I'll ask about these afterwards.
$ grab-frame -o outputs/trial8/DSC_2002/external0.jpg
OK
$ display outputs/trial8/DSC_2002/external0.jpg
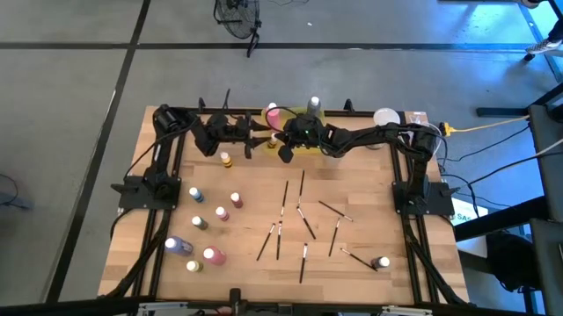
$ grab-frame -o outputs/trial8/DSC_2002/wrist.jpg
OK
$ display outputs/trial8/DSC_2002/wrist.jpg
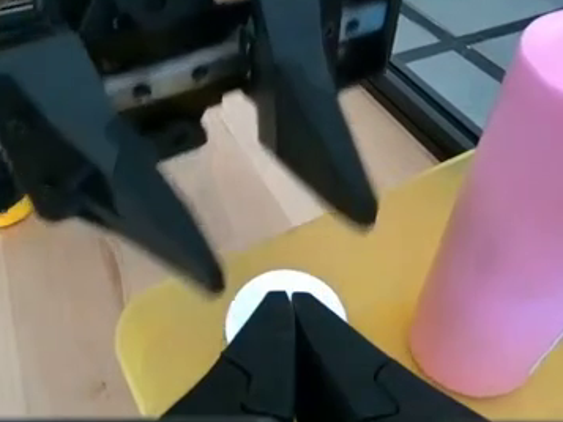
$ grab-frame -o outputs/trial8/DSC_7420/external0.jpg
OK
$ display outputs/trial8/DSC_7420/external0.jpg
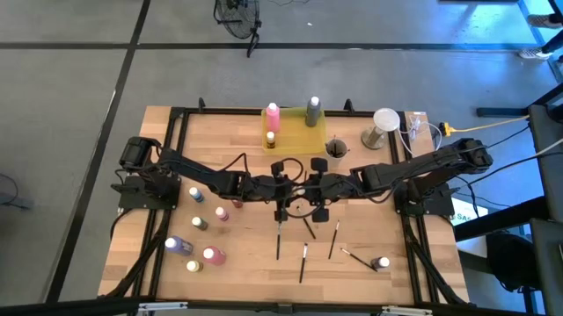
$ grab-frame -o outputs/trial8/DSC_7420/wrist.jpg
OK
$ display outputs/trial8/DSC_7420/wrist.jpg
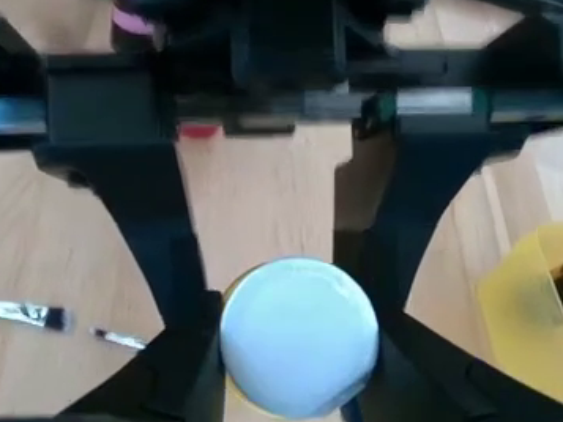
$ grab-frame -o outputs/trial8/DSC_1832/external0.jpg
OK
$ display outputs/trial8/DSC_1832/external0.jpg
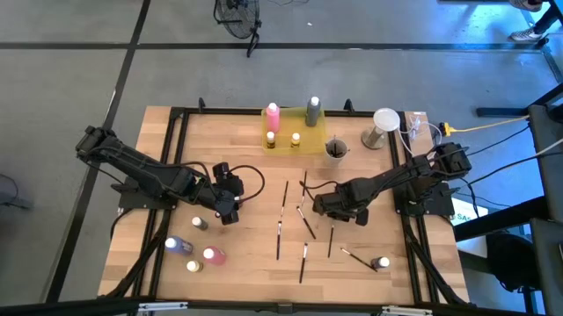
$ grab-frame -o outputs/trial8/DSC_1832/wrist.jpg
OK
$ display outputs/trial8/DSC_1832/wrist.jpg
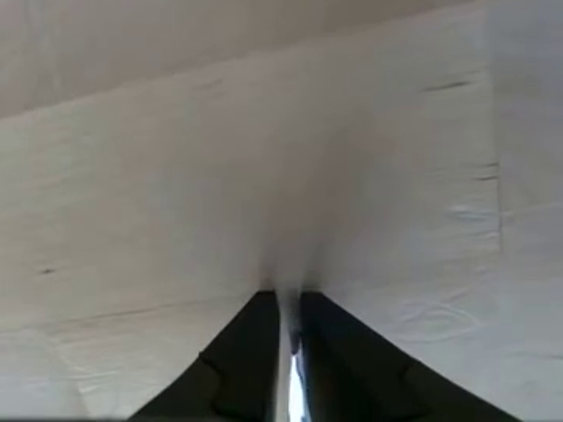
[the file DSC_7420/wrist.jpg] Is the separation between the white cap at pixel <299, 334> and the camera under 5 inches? yes
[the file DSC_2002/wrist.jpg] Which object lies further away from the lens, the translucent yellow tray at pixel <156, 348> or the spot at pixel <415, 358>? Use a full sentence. Of the translucent yellow tray at pixel <156, 348> and the spot at pixel <415, 358>, the one farther from the camera is the spot at pixel <415, 358>.
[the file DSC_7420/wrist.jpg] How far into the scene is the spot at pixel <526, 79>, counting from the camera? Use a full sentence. From the lens, the spot at pixel <526, 79> is about 5.0 inches away.
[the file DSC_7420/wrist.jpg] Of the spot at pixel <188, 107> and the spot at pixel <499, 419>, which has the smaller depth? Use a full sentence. The nearer to the camera, of the spot at pixel <188, 107> and the spot at pixel <499, 419>, is the spot at pixel <499, 419>.
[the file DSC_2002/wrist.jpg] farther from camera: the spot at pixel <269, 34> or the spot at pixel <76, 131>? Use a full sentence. Between the spot at pixel <269, 34> and the spot at pixel <76, 131>, the greater distance from the camera belongs to the spot at pixel <269, 34>.
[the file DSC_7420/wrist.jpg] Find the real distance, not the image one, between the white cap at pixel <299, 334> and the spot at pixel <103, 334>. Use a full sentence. The white cap at pixel <299, 334> and the spot at pixel <103, 334> are 8.1 inches apart.
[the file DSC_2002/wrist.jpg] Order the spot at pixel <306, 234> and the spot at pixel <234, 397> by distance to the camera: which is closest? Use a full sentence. In the depth comparison of the spot at pixel <306, 234> and the spot at pixel <234, 397>, the closer one is the spot at pixel <234, 397>.
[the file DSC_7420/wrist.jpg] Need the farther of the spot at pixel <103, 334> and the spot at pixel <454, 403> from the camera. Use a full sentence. Of the two, the spot at pixel <103, 334> and the spot at pixel <454, 403>, the farther is the spot at pixel <103, 334>.
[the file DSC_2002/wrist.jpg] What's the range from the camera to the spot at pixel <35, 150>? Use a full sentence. The camera is separated from the spot at pixel <35, 150> by 5.6 inches.
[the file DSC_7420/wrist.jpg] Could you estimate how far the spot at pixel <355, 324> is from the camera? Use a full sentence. The spot at pixel <355, 324> has a depth from the camera of 3.4 inches.
